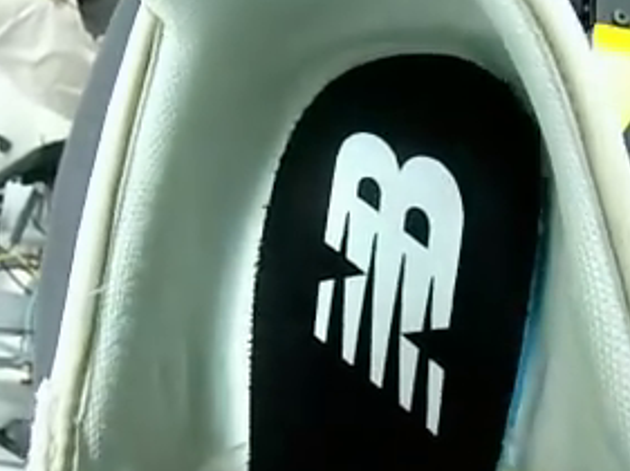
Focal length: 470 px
1. How far off is the black insole at (391, 268) from pixel (321, 364), in meters? Round it. Just the number.
0.03
2. Which lies at a shorter distance from the camera: pixel (77, 342) or the black insole at (391, 268)?
pixel (77, 342)
3. Depth check: is pixel (258, 155) in front of pixel (205, 88) from the camera's point of view? Answer yes or no.
no
4. Pixel (77, 342) from pixel (254, 158), distance, in meters? Round it. Just the number.
0.06
5. does the camera sit more than 0.06m from pixel (254, 158)
Answer yes or no.
yes
